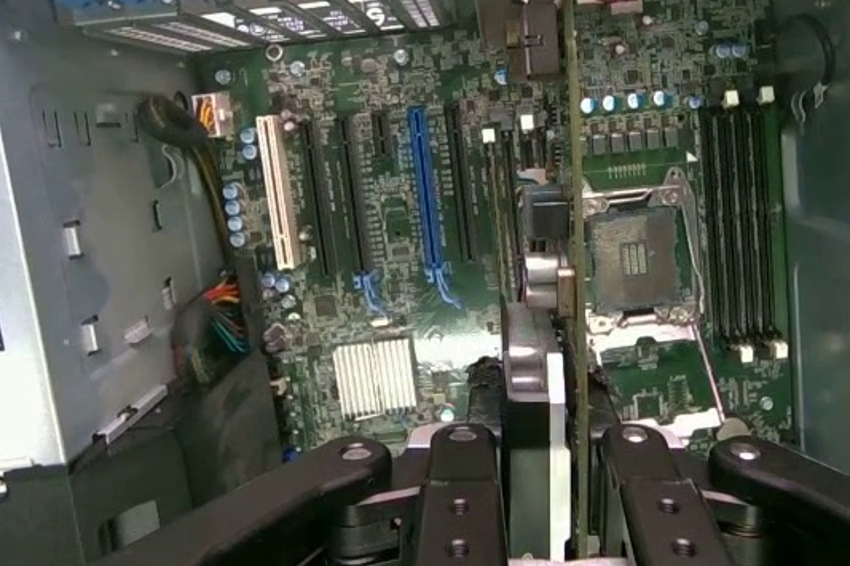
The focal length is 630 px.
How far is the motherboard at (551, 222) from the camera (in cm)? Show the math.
Actual size ≈ 30.5 cm
Edges: (255, 261), (778, 193)
Size in pixels = √((778 - 255)² + (261 - 193)²) = 527 px
Distance = focal length · actual size / size in pixels = 630 · 30.5 / 527 = 36.5 cm
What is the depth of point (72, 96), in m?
0.25
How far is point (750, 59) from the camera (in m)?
0.36
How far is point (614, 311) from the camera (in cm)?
36.8
